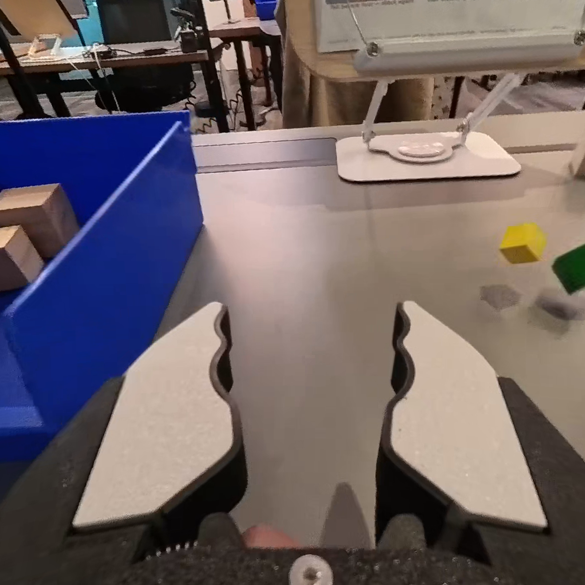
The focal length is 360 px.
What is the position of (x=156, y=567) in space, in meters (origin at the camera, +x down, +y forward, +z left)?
(0.039, 0.047, 0.019)

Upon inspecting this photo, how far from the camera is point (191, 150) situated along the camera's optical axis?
0.35 meters

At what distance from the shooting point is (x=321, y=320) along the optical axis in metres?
0.27

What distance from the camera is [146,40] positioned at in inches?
106.93

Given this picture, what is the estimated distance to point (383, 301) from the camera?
0.902 ft

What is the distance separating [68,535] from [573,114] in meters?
0.81

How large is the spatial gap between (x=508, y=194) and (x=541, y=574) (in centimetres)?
43.5

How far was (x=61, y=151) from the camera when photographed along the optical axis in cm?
37.3

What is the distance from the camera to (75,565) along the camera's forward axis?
2.04 inches

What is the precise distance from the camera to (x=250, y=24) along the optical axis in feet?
7.36

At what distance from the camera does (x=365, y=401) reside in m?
0.20

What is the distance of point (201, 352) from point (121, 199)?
0.489 ft

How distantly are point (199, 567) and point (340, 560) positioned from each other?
0.02 meters

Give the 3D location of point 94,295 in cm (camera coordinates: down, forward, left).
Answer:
(0.4, 18.7, 9.8)

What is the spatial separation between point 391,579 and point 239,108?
145.43 inches

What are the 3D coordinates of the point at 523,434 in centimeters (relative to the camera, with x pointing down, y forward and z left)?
(3.0, 6.9, -4.8)

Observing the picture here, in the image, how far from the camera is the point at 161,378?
9.0 centimetres
